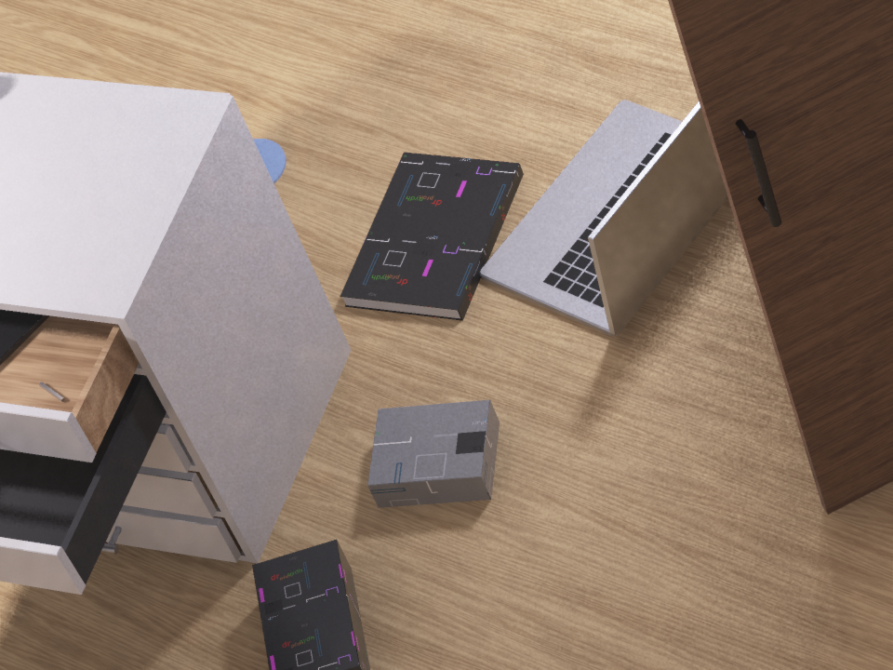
Q: Looking at this photo, what's the depth of the box @ column 433, row 454? A rough figure will do.
A: 3.8 metres
Q: What is the depth value of the book @ column 433, row 235? A rough figure will do.
A: 4.0 metres
Q: Can you estimate how far the box @ column 433, row 454 is from the laptop @ column 629, row 231? A rough figure will do.
A: 0.3 metres
Q: Between the surface at column 823, row 185 and the laptop @ column 629, row 231, which is nearer the lens?
A: The surface at column 823, row 185
Q: The surface at column 139, row 103 — depth? A rough figure will do.
A: 3.7 metres
Q: At what distance from the camera does the surface at column 197, row 299 appear? A rough figure will do.
A: 3.6 metres
